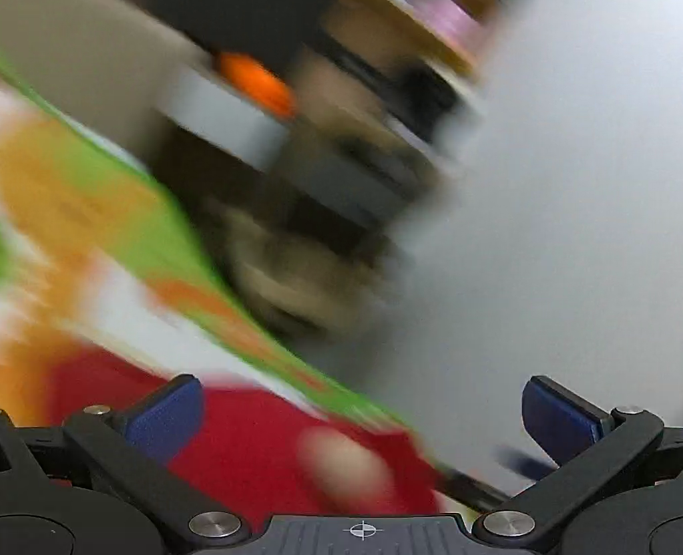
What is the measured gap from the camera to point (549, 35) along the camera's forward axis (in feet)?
4.860

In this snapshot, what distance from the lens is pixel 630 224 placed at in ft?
3.215

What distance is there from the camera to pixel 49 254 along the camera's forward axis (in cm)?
51.3

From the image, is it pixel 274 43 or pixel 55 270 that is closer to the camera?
pixel 55 270

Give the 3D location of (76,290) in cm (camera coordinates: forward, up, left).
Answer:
(50.6, -1.6, 29.8)

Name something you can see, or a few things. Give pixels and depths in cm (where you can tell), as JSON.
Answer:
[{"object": "white wall", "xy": [661, 151], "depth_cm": 95.7}, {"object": "red garment", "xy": [254, 459]}, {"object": "pom-pom", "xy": [347, 469]}]

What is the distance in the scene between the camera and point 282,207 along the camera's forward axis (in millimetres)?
1140

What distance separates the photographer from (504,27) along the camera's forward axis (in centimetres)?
175.5

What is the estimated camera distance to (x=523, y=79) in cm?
152.7

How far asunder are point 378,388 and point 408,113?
2.801 ft

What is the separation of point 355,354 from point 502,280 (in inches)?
25.19

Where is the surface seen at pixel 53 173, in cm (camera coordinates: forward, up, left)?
(57.4, 13.4, 38.4)

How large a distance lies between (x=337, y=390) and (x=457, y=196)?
3.453 feet

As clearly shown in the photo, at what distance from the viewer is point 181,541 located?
60 mm

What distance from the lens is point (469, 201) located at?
1543 millimetres

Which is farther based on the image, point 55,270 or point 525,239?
point 525,239

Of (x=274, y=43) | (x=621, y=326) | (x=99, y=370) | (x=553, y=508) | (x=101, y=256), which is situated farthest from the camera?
(x=274, y=43)

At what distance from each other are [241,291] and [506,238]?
2.382ft
